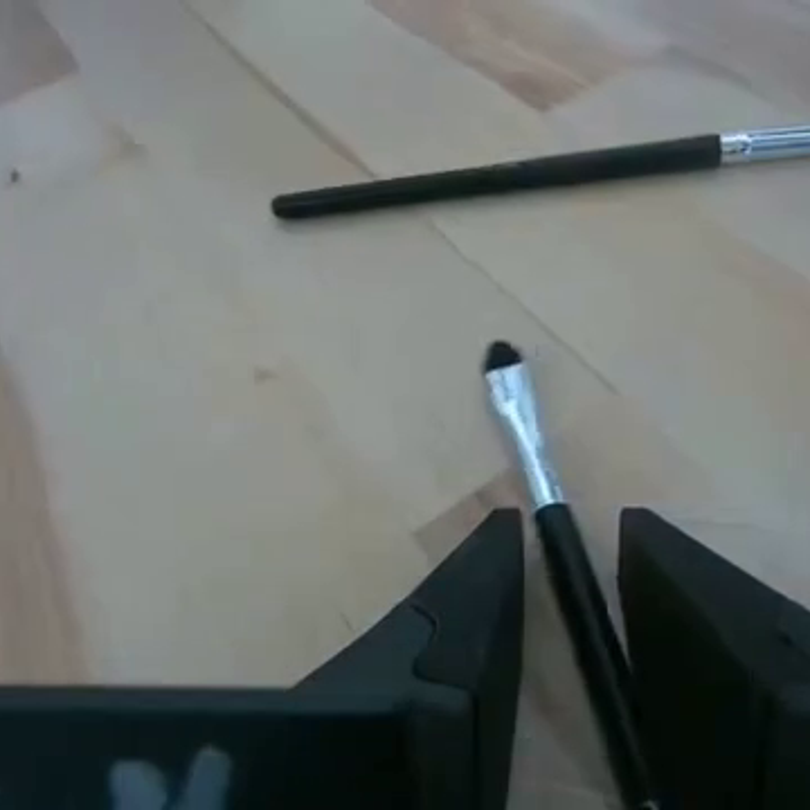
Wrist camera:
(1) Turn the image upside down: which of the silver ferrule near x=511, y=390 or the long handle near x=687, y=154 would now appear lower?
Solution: The long handle
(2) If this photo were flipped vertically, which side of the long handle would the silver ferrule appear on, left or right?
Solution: Left
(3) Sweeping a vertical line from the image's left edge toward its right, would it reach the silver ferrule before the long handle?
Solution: Yes
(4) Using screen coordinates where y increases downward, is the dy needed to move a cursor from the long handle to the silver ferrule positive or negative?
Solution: Positive
